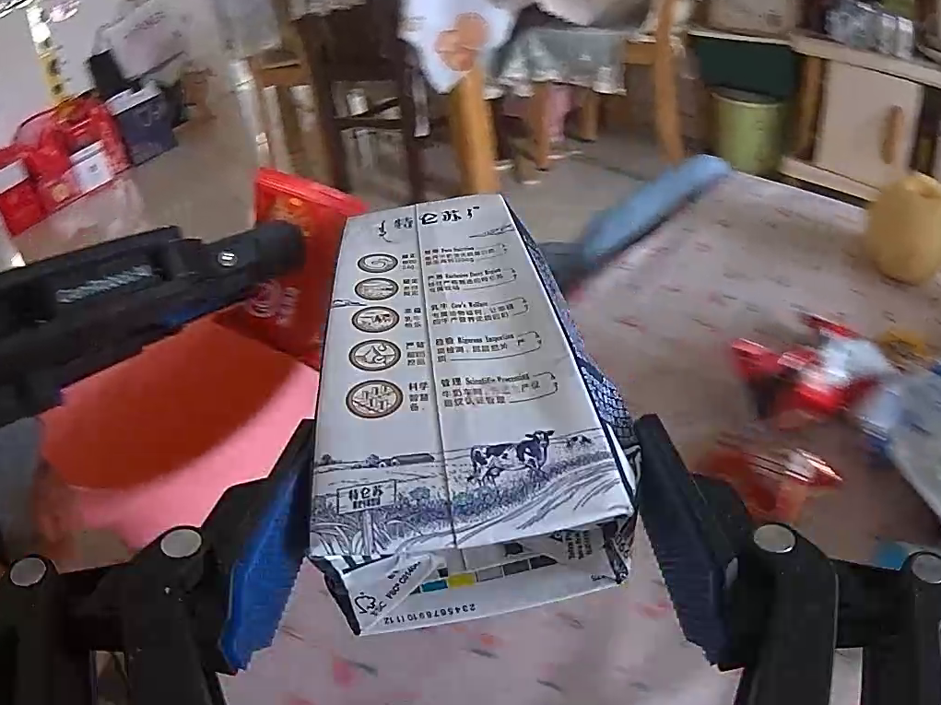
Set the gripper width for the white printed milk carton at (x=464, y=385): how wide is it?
6 cm.

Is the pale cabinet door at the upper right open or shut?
Shut

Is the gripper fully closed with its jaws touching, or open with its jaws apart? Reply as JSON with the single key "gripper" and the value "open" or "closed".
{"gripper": "open"}

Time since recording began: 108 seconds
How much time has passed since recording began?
108 seconds have passed since recording began.

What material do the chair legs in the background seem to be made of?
Wood

